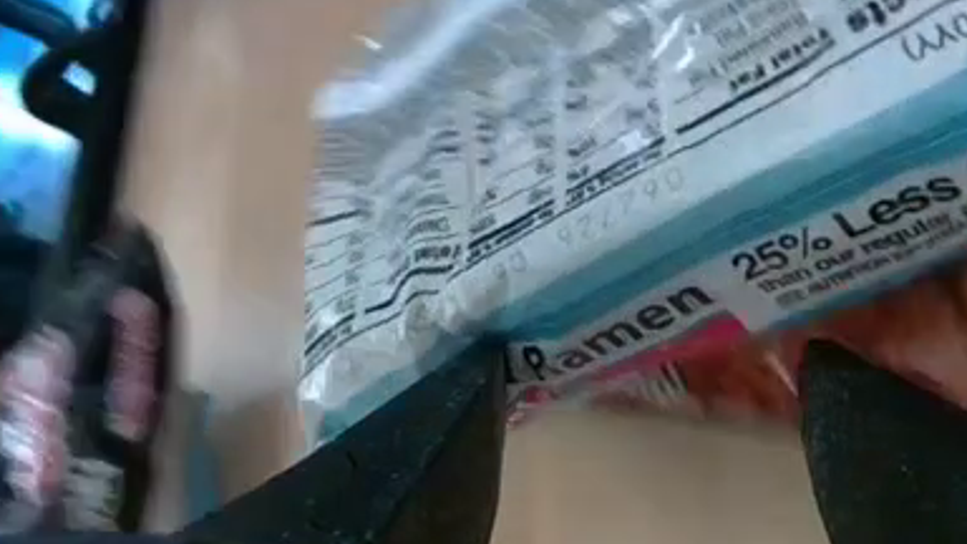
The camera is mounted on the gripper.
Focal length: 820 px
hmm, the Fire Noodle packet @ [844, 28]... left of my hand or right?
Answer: Right.
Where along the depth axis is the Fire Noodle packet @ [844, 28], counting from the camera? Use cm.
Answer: 9.0 centimeters.
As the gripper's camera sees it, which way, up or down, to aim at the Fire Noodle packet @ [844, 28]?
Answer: Up.
